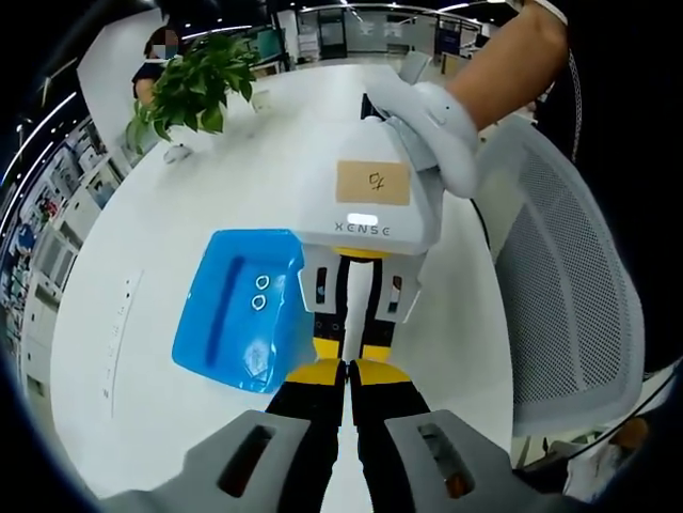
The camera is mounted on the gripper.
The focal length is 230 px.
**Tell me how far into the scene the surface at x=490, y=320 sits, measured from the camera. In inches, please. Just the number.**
8.5

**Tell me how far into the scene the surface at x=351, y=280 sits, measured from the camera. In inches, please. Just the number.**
10.2

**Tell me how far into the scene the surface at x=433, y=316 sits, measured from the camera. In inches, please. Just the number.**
9.0

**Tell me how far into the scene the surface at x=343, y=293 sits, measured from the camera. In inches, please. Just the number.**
6.4

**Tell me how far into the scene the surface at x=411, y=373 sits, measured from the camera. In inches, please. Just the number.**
7.8

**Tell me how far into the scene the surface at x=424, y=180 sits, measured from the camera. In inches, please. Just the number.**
3.4

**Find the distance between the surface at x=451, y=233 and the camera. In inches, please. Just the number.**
11.3

